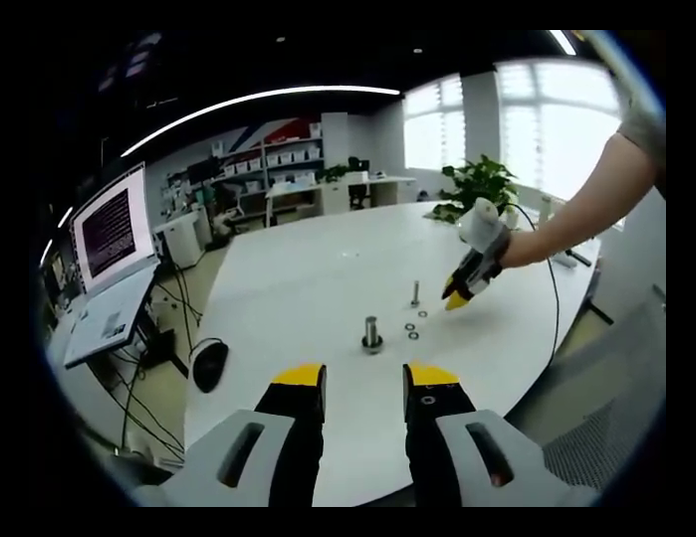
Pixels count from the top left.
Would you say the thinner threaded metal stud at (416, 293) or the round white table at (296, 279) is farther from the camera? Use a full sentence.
Between the thinner threaded metal stud at (416, 293) and the round white table at (296, 279), the greater distance from the camera belongs to the round white table.
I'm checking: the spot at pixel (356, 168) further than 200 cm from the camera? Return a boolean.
True
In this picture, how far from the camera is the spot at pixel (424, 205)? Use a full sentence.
The spot at pixel (424, 205) appears at a camera distance of 132.3 cm.
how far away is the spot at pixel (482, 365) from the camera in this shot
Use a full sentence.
In this image, the depth of the spot at pixel (482, 365) is roughly 28.7 cm.
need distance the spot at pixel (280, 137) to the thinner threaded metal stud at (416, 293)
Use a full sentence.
The 3D distance between the spot at pixel (280, 137) and the thinner threaded metal stud at (416, 293) comes to 570.3 cm.
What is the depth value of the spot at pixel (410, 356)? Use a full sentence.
In this image, the depth of the spot at pixel (410, 356) is roughly 32.7 cm.
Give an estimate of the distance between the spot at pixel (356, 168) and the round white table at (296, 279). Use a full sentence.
A string stretched from the spot at pixel (356, 168) to the round white table at (296, 279) would measure 357.1 cm.
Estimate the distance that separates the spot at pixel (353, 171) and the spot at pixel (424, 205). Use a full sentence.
A straight line from the spot at pixel (353, 171) to the spot at pixel (424, 205) would be 256.8 cm long.
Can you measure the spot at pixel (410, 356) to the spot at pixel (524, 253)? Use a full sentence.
The spot at pixel (410, 356) and the spot at pixel (524, 253) sit about 25.1 cm from each other.
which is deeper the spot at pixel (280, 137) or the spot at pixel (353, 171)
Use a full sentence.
As for the spot at pixel (280, 137) and the spot at pixel (353, 171), the farther away is the spot at pixel (280, 137).
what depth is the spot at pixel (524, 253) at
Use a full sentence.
The camera sees the spot at pixel (524, 253) at a depth of 25.6 cm.
